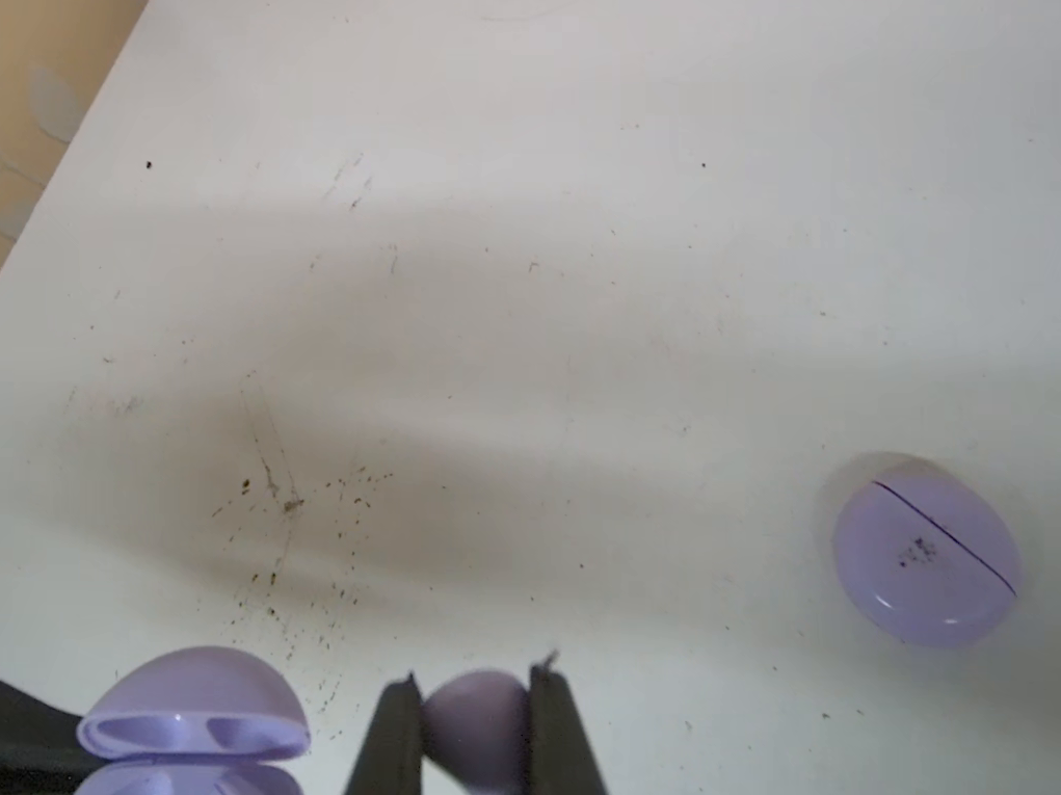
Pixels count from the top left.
the depth at the lavender earbud seen at x=477, y=710 in cm?
9.0
Can u tell how long the lid seen at x=207, y=706 is
(Unit: cm)
4.3
Estimate the distance from the camera to the lid seen at x=207, y=706. (Unit: cm)
14.7
